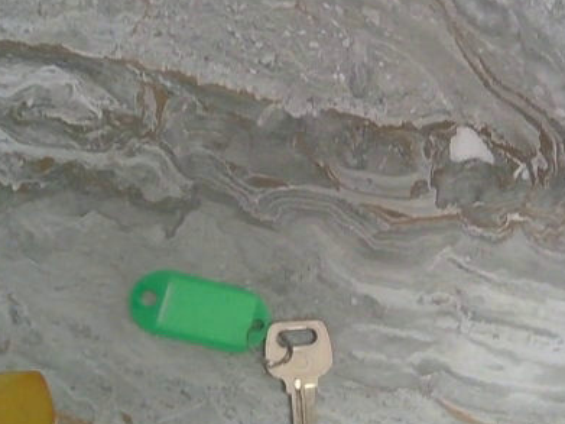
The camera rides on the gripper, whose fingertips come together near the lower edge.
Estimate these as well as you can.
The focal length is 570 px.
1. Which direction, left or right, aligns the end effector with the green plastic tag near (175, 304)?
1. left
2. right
1
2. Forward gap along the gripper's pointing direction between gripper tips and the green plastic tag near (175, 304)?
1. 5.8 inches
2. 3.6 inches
2
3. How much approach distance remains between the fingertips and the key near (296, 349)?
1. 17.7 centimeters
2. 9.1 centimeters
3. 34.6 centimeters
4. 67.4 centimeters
2
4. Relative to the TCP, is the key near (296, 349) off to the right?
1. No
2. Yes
1
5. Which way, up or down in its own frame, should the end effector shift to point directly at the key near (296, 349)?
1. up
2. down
2
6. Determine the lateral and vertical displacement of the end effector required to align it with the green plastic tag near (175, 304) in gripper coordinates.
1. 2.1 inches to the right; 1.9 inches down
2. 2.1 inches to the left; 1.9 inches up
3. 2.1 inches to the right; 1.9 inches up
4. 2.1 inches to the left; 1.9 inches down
4
